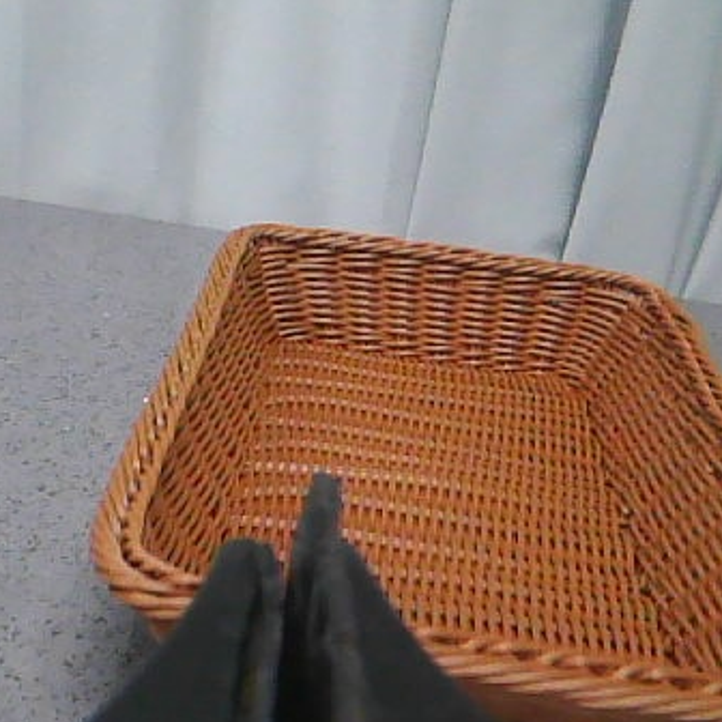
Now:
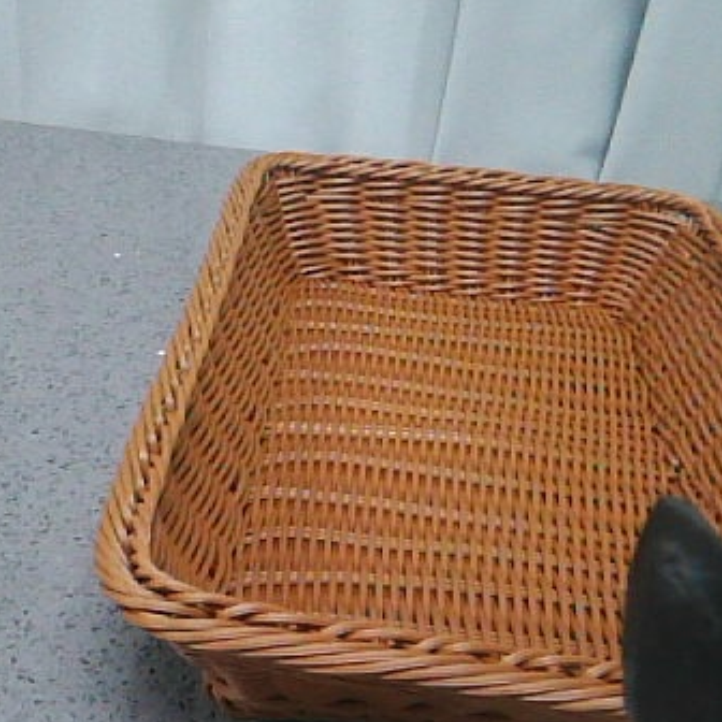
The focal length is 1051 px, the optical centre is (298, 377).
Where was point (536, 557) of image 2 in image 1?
[495, 586]
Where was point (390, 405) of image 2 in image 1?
[361, 450]
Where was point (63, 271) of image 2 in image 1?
[55, 327]
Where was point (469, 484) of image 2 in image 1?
[434, 520]
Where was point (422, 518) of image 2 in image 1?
[390, 548]
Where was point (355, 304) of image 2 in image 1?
[330, 363]
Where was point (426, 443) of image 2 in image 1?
[395, 484]
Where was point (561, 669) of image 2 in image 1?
[515, 655]
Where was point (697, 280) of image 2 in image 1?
[646, 350]
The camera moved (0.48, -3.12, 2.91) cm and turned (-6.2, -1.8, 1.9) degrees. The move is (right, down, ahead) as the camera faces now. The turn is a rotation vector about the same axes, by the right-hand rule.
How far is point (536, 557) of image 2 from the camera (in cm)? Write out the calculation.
Same point in image 1: (495, 586)
Lens distortion: small
With the camera's turn undone = (495, 586) rotated by (6.2, 1.8, -1.9) degrees = (531, 464)
Disparity in y = 464 − 557 = -93 px
Pixels from centre = 464 − 377 = 87 px
Depth = (focal length × move down − pixels from centre × move ahead) ÷ disparity = (1051 × (-3.12) − 87 × 2.91) ÷ (-93) = (-3279.12 − 253.17) ÷ (-93) = -3532.29 ÷ (-93) = 38.0 cm
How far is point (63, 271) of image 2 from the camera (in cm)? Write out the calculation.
Same point in image 1: (55, 327)
Lens distortion: small
With the camera's turn undone = (55, 327) rotated by (6.2, 1.8, -1.9) degrees = (84, 220)
Disparity in y = 220 − 271 = -51 px
Pixels from centre = 220 − 377 = -157 px
Depth = (focal length × move down − pixels from centre × move ahead) ÷ disparity = (1051 × (-3.12) − (-157) × 2.91) ÷ (-51) = (-3279.12 − (-456.87)) ÷ (-51) = -2822.25 ÷ (-51) = 55.3 cm
